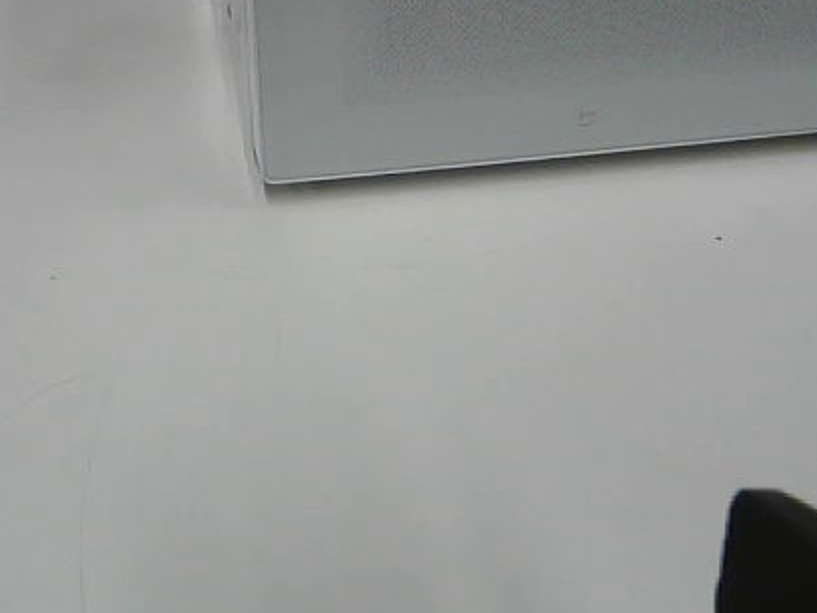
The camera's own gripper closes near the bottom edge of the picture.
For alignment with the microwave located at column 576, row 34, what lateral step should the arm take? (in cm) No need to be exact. With respect to the gripper tips, the lateral displacement of the microwave located at column 576, row 34 is 13 centimeters right.
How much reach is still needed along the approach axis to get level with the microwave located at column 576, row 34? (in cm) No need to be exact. The forward distance from the fingertips along the tool axis to the microwave located at column 576, row 34 is 40 centimeters.
